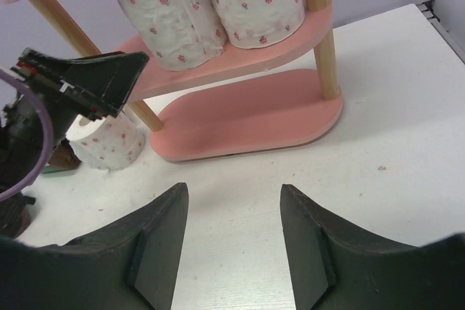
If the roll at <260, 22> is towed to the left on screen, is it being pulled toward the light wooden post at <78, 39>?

yes

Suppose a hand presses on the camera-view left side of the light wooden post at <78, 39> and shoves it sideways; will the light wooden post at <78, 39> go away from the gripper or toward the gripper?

toward the gripper

